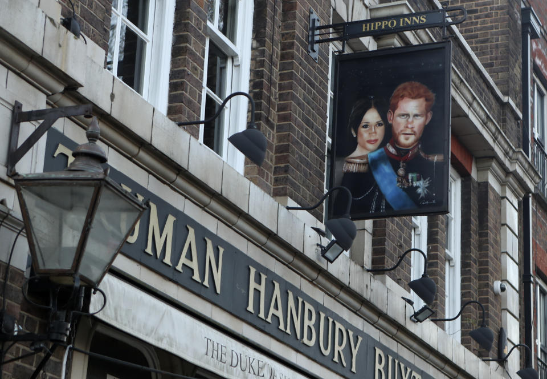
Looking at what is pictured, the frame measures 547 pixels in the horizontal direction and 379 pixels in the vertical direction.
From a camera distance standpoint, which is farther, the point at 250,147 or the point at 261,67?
the point at 261,67

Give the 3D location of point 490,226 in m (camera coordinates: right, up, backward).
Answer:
(3.18, -0.55, -16.77)

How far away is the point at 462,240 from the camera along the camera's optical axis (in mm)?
16469

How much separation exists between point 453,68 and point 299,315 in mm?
5710

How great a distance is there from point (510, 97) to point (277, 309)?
949 cm

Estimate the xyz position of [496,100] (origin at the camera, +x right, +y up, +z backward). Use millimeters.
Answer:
(3464, 1380, -17859)

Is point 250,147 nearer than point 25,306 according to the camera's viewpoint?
No

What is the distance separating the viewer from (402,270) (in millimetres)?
13555

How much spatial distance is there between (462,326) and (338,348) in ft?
15.9

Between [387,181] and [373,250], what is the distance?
2.06 metres

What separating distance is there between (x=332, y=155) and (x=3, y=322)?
5548 millimetres

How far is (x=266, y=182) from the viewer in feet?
35.6

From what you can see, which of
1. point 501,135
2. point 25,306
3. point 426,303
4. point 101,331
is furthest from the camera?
point 501,135

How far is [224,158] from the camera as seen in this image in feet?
34.4

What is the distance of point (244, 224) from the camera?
9.84 m

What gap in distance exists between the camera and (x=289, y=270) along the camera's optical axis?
10664mm

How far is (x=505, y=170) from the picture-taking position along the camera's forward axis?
57.0 ft

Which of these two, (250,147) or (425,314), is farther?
(425,314)

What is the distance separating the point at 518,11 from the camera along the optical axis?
763 inches

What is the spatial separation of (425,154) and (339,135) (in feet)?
2.95

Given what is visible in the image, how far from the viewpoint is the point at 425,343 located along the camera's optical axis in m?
13.4

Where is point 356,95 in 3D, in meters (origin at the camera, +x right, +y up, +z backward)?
(0.85, 0.96, -11.73)

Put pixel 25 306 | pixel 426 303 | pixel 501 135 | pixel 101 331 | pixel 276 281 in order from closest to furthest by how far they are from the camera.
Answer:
1. pixel 25 306
2. pixel 101 331
3. pixel 276 281
4. pixel 426 303
5. pixel 501 135
